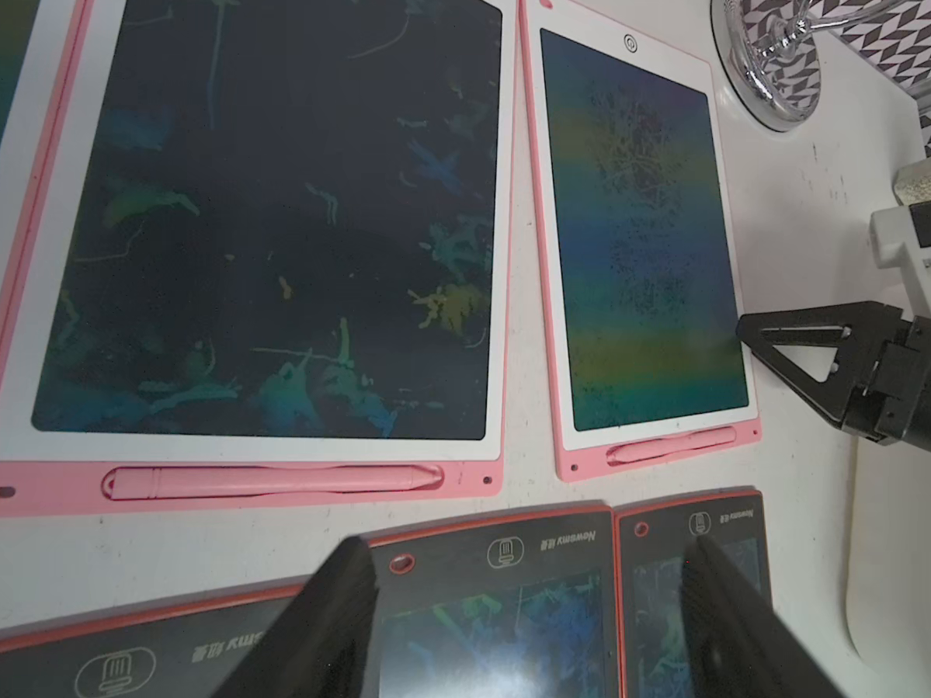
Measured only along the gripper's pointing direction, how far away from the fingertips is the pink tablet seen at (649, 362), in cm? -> Still 21.4cm.
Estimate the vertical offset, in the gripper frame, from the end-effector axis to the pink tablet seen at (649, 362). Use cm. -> It's 11.1cm down.
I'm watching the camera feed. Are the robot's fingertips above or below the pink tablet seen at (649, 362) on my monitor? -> In the photo, the robot's fingertips are below the pink tablet seen at (649, 362).
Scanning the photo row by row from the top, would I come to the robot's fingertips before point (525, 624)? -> Yes.
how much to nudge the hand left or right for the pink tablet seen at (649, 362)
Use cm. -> Estimate: 9.9cm right.
